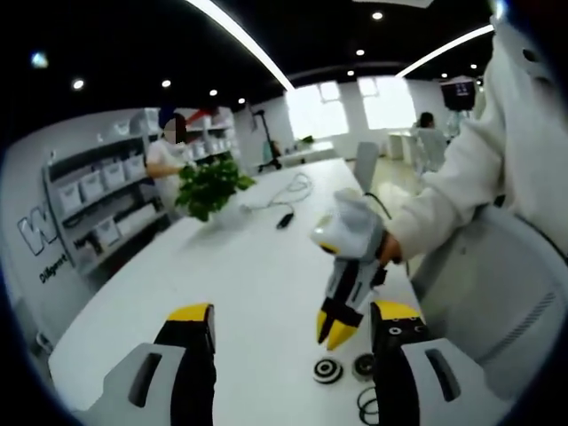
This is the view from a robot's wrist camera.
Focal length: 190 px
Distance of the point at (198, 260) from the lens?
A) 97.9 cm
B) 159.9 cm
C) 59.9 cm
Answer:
C
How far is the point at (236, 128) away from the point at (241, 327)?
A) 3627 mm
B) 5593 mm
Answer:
B
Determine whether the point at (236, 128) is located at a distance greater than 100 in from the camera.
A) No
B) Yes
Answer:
B
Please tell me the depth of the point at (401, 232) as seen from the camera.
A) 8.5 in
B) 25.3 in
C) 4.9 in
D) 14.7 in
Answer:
A
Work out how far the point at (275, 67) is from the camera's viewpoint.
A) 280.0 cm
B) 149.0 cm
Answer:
A
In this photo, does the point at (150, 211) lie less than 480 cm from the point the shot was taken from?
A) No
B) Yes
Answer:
B
